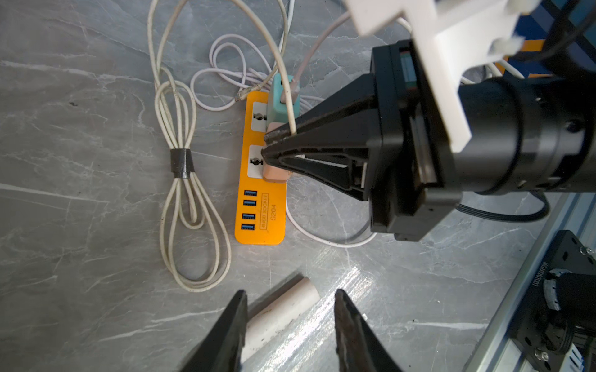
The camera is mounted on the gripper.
Question: the 3d offset from hand to the white tube at (278, 311) in hand frame
Answer: left: 1.2 centimeters, down: 10.6 centimeters and forward: 6.4 centimeters

Question: How far is the orange power strip at (260, 206) in front of your fingers, counting only the direction they point?
Answer: roughly 11.3 centimeters

Question: Tell me if the teal adapter at (275, 111) is further right than the fingers. True or false?
Answer: false

Question: For alignment with the orange power strip at (260, 206), is a rightward move of the end effector required? True or false?
Answer: false

Question: If the end effector travels 30 centimeters straight along where it's pointed, does it stop short of the teal adapter at (275, 111)? True or false?
Answer: false

Question: Robot, how far up or down in your own frame do you need to shift to line up with the teal adapter at (275, 111)?
Answer: up: 5.7 centimeters

